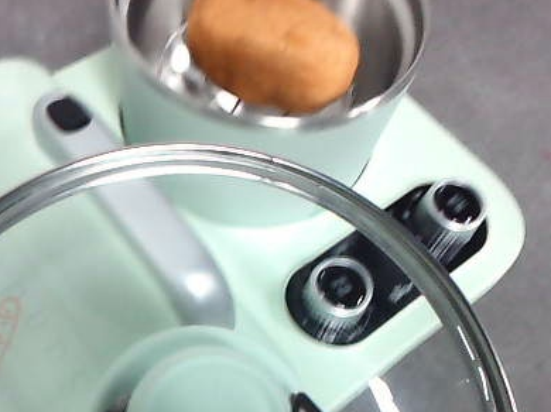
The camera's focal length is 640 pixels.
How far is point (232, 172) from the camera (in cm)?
17.7
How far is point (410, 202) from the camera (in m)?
0.37
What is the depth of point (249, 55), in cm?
32.0
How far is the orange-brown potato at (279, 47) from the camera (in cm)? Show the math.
Actual size ≈ 8.8 cm
Edges: (188, 18), (355, 71)
Apparent size = √((355 − 188)² + (71 − 18)²) = 175 px
Depth = focal length × actual size / apparent size = 640 × 8.8 / 175 = 32.2 cm
